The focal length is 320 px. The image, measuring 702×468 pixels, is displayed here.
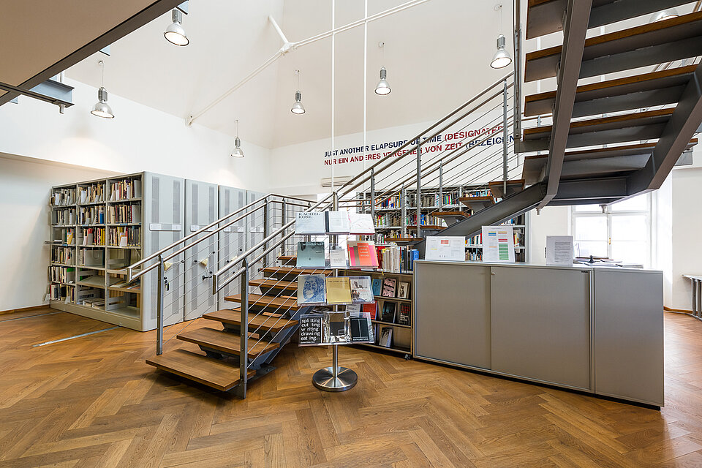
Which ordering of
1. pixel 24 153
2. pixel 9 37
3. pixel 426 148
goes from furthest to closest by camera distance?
pixel 426 148, pixel 24 153, pixel 9 37

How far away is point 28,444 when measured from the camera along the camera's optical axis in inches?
81.5

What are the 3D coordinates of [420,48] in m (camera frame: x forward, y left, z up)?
(6.24, -1.35, 3.59)

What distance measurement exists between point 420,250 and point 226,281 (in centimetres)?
224

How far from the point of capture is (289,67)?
7.39 metres

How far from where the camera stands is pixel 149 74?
607 centimetres

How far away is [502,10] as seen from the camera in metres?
5.45

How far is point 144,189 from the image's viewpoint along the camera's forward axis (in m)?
4.55

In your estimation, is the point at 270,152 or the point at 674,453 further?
the point at 270,152

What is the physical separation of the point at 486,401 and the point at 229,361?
2344 mm

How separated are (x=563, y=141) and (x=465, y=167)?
15.5 feet

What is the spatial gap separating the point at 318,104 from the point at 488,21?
393cm

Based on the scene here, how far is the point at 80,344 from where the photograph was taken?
13.1 ft

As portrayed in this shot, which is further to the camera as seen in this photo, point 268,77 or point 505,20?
point 268,77

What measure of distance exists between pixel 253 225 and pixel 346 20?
174 inches

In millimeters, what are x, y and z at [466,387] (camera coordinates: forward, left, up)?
(2879, -1029, -1369)

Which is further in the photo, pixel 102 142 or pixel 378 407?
pixel 102 142

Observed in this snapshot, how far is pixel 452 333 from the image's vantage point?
3.29 m

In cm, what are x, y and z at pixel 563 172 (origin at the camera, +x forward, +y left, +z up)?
(295, -195, 57)

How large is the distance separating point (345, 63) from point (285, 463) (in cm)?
704

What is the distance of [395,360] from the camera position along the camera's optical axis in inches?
139

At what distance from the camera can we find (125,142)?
6.20 metres

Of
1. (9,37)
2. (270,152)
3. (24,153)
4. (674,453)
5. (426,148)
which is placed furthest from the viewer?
(270,152)
